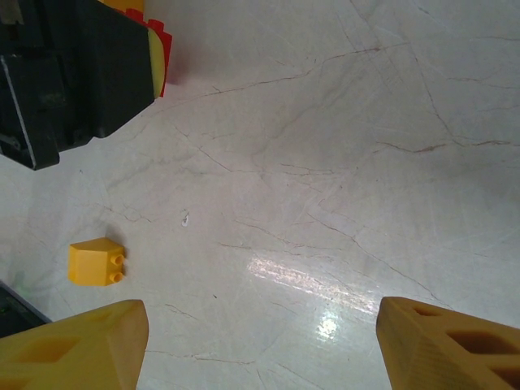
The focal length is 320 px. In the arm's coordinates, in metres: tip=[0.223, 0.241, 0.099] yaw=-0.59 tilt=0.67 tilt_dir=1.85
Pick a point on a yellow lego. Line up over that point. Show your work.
Yellow lego: pixel (96, 260)
Spot straight below the gripper: (347, 255)
Gap right in the picture: about -0.197 m
Gap up in the picture: about -0.022 m
Picture right, in the arm's axes = (cos(yaw), sin(yaw)) = (cos(-0.59), sin(-0.59)) = (0.831, -0.556)
Picture up, in the arm's axes = (-sin(yaw), cos(yaw)) = (0.556, 0.831)
Move = gap right * picture right + gap up * picture up = -0.197 * (0.831, -0.556) + (-0.022) * (0.556, 0.831) = (-0.176, 0.091) m
Goal = tip + move = (0.223, 0.241) + (-0.176, 0.091) = (0.047, 0.332) m
Length of the move = sqrt((-0.176)^2 + 0.091^2) = 0.198 m
Lined up before moving (within 0.02 m)? 0.198 >= 0.02, so no
